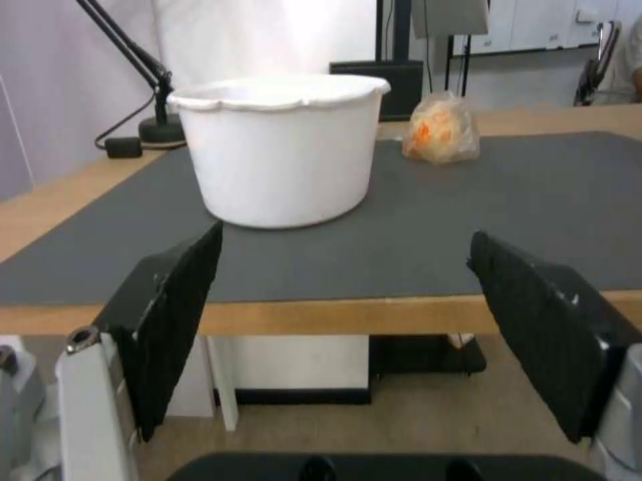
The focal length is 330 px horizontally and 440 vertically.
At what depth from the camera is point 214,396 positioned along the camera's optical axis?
110.9cm

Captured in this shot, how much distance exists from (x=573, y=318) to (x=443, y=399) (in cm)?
118.6

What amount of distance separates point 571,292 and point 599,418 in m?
0.021

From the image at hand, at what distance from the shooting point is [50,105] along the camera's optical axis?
83.1cm

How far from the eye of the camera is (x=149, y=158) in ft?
1.781

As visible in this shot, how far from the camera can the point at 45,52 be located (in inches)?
31.19

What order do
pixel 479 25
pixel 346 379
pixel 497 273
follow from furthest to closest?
1. pixel 479 25
2. pixel 346 379
3. pixel 497 273

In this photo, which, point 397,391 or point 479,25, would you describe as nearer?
point 397,391

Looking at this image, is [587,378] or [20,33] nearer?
[587,378]

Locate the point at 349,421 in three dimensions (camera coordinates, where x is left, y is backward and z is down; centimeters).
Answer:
(-9.6, -107.3, 44.8)

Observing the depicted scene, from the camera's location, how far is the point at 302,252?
280 millimetres

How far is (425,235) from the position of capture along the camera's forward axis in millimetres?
293

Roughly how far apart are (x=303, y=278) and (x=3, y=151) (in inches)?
38.49

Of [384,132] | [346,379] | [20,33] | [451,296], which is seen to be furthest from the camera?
[346,379]

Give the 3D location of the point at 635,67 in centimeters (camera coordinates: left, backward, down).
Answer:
(-170.2, -173.7, -70.4)

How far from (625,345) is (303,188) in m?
0.246

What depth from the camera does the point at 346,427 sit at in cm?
105.7

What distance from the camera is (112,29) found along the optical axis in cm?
61.3

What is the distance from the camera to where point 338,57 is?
80.1 cm

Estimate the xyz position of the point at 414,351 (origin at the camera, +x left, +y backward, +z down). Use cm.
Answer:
(-35.4, -122.1, 31.2)

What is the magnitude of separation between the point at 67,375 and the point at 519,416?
128.4 centimetres

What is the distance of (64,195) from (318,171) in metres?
0.355
